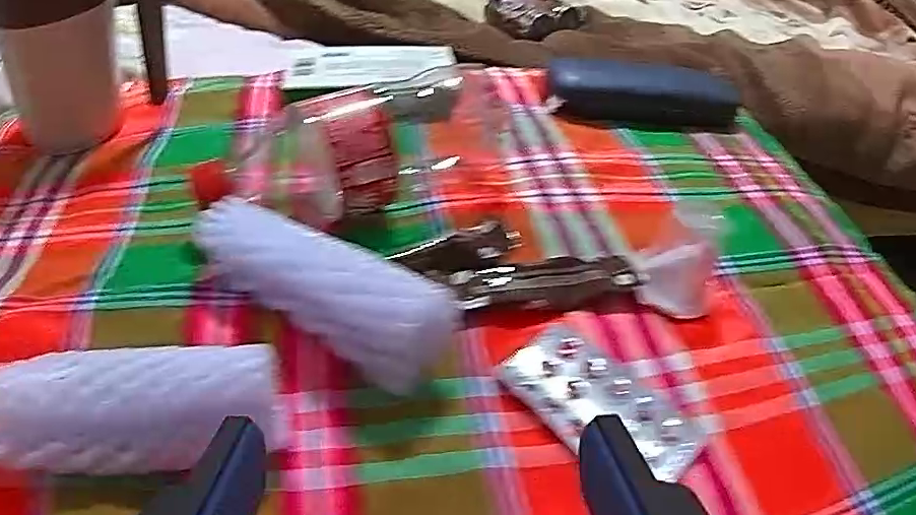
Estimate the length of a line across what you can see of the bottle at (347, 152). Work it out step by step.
Physical span ≈ 5.8 cm
Endpoints: (344, 90), (351, 218)
Apparent span = √((351 − 344)² + (218 − 90)²) = 128 px
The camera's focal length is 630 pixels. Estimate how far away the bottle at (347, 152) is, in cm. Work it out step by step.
Depth = focal length × physical span ÷ apparent span = 630 × 5.8 ÷ 128 = 28.5 cm
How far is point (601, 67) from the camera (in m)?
0.406
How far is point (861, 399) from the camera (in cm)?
21.8
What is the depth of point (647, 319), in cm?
25.3
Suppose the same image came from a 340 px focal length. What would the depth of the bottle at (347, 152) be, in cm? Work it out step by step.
Depth = focal length × physical span ÷ apparent span = 340 × 5.8 ÷ 128 = 15.4 cm
